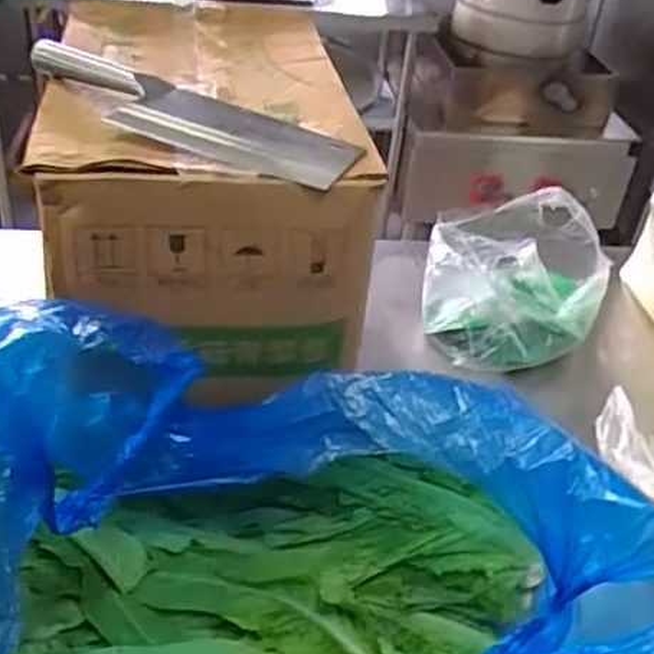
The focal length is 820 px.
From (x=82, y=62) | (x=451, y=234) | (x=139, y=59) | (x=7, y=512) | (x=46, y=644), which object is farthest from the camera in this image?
(x=451, y=234)

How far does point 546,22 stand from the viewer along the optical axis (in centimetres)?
247.2

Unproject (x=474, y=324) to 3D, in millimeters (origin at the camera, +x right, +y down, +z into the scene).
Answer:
(182, -3, 1016)

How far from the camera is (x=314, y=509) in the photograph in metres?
0.654

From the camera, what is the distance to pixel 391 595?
62.2 centimetres

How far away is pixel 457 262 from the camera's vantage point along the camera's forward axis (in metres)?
1.028

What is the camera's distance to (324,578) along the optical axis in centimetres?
60.9

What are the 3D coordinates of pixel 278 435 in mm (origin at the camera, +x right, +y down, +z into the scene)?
(-35, 79, 592)

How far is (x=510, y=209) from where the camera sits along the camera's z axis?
112.3 cm

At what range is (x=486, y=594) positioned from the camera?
25.26 inches

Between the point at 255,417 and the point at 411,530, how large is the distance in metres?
0.153

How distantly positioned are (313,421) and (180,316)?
16.6 centimetres

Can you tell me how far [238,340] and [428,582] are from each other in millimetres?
250

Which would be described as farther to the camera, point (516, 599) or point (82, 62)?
point (82, 62)

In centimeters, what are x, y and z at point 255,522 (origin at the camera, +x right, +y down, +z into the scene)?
(-5.7, 15.6, 64.9)

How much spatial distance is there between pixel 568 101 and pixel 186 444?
214.9cm

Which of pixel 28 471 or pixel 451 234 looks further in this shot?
pixel 451 234

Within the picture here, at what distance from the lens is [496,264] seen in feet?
3.382

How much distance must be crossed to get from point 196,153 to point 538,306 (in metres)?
0.539

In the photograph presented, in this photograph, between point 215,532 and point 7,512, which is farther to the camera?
point 215,532

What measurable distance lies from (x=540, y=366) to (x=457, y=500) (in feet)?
1.311

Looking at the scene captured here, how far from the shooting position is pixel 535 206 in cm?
111.4

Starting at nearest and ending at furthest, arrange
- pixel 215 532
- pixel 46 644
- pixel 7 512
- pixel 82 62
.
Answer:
pixel 7 512
pixel 46 644
pixel 215 532
pixel 82 62
